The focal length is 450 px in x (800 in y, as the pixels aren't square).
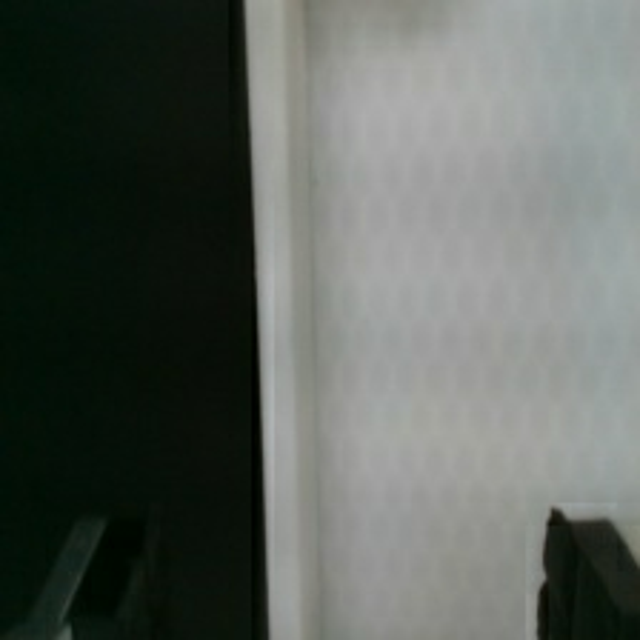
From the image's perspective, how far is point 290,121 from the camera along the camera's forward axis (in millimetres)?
86

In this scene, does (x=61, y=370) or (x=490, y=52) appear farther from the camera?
(x=61, y=370)

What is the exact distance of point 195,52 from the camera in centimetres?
10.8

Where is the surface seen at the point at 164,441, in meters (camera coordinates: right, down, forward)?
(-0.037, 0.017, 0.105)

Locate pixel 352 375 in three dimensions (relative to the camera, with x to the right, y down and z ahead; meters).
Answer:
(0.007, 0.008, 0.110)

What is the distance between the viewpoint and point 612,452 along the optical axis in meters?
0.104

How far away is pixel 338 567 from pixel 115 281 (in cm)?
6.9

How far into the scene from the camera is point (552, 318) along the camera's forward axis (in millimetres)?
102

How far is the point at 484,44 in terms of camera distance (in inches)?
3.81

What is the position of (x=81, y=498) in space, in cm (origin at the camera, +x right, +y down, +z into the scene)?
(-6.5, 2.7, 12.0)

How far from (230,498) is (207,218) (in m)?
0.040

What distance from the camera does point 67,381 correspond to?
123 mm

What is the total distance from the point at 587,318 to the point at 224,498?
0.290ft

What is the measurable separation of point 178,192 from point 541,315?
0.286ft

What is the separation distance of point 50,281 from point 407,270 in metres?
0.094

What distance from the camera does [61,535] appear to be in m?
0.129

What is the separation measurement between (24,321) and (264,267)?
0.261 feet

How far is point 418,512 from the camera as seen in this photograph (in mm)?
112

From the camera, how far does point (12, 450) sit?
0.421 ft
